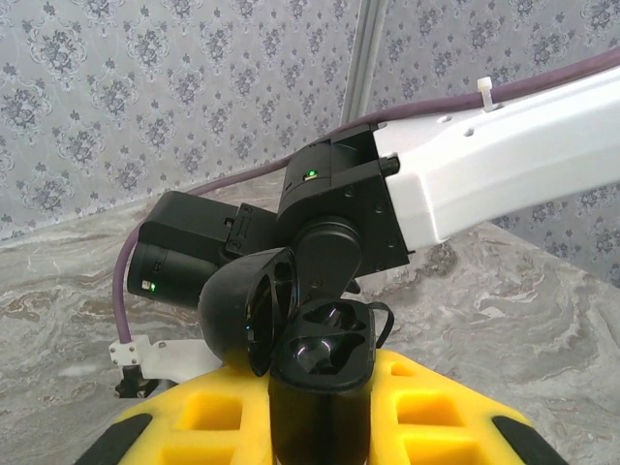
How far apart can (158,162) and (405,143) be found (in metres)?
0.551

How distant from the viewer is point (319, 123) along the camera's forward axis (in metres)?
0.879

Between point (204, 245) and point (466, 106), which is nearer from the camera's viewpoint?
point (466, 106)

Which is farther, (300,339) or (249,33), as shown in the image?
(249,33)

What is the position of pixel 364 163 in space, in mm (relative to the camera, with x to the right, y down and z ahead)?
(29, -36, 196)

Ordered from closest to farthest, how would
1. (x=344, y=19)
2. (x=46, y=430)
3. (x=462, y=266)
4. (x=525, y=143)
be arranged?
(x=525, y=143) → (x=46, y=430) → (x=462, y=266) → (x=344, y=19)

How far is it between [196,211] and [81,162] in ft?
1.425

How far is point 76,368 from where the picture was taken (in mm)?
381

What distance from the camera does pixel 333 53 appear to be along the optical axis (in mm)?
808

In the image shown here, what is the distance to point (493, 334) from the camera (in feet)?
1.598

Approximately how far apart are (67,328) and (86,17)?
382mm

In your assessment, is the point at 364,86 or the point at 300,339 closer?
the point at 300,339

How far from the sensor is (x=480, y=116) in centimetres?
16.5

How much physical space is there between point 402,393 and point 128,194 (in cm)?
64.5

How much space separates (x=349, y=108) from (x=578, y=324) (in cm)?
64.6

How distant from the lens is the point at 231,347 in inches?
2.50

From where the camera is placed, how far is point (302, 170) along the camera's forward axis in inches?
7.74

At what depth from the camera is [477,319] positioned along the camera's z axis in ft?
1.660

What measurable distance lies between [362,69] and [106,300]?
0.713 m

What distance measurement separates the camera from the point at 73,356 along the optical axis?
1.280 feet

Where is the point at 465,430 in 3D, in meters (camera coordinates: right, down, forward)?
(0.023, 0.029, 0.055)

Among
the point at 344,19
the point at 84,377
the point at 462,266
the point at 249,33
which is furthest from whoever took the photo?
the point at 344,19

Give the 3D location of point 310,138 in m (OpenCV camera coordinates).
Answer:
(0.006, -0.220, 0.882)
